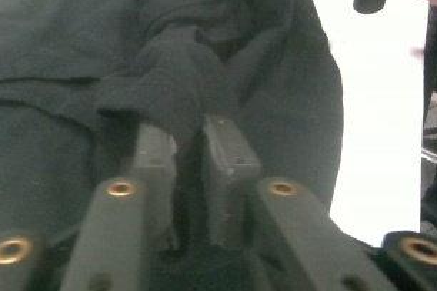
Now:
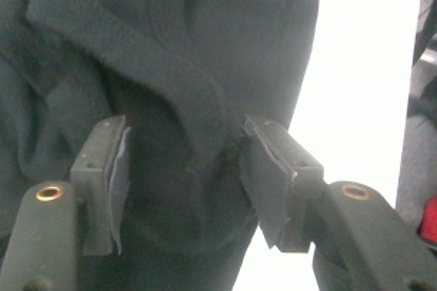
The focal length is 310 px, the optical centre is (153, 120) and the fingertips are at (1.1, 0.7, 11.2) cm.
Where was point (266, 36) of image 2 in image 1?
[305, 146]
